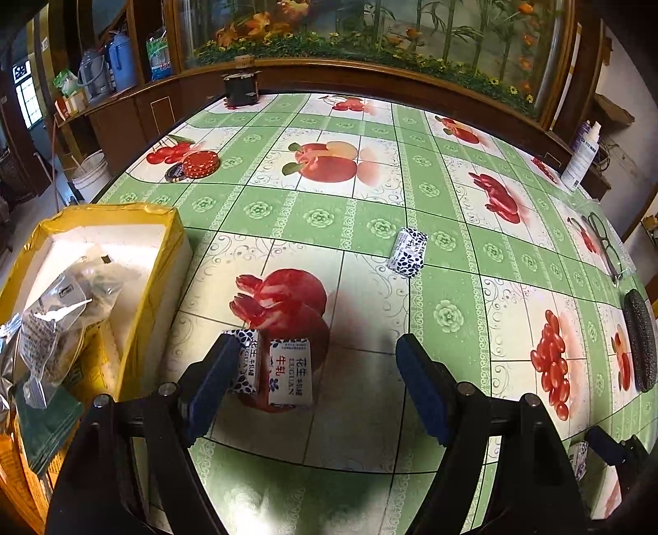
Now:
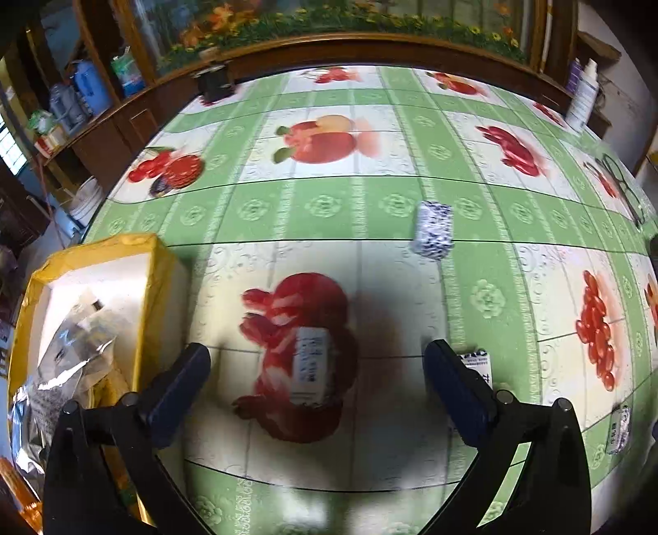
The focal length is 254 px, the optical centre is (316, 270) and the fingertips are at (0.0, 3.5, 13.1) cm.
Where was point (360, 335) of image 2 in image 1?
[333, 327]
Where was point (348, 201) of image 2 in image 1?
[340, 217]
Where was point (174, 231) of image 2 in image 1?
[184, 214]
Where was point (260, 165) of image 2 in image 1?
[270, 173]
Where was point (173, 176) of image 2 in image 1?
[190, 166]
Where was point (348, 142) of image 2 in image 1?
[351, 168]
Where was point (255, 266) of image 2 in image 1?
[252, 256]
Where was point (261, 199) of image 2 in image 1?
[266, 202]
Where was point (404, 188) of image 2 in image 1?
[390, 215]
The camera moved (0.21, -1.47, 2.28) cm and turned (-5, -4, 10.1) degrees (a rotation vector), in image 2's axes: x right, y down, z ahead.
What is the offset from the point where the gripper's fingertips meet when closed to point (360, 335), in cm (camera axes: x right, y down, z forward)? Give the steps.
Same point in image 1: (333, 327)
Lens distortion: small
Corrected for the turn = (333, 327) rotated by (5, 4, -10.1) degrees = (358, 299)
Disparity in y = 299 - 335 = -36 px
Pixels from centre = 299 - 270 = 29 px
Depth = (focal length * move down - pixels from centre * move ahead) / disparity = (254 * (-1.47) - 29 * 2.28) / (-36) = (-373.38 - 66.12) / (-36) = -439.5 / (-36) = 12.2 cm
Right of the camera = (x - centre x) * depth / focal length = (360 - 316) * 12.2 / 254 = 2.1 cm
Down from the camera = (y - centre y) * depth / focal length = (335 - 270) * 12.2 / 254 = 3.1 cm
From the fingertips = (right, down, depth) - fingertips = (2.1, 3.1, 12.2) - (0.0, 3.5, 13.1) = (2.1, -0.4, -0.9) cm
Between the fingers? maybe
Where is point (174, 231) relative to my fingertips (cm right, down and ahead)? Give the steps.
Same point in image 1: (184, 214)
Lens distortion: noticeable, but triangulation still works here
Corrected for the turn = (184, 214) rotated by (5, 4, -10.1) degrees = (194, 215)
Disparity in x = 194 - 174 = 20 px
Pixels from centre = 194 - 316 = -122 px
Depth = (focal length * move right - pixels from centre * move ahead) / disparity = (254 * 0.21 - (-122) * 2.28) / 20 = (53.34 - (-278.16)) / 20 = 331.5 / 20 = 16.6 cm
Right of the camera ≈ -10.5 cm
Down from the camera ≈ -2.9 cm
From the fingertips = (right, down, depth) - fingertips = (-10.5, -2.9, 16.6) - (0.0, 3.5, 13.1) = (-10.5, -6.4, 3.5) cm
Between the fingers? no
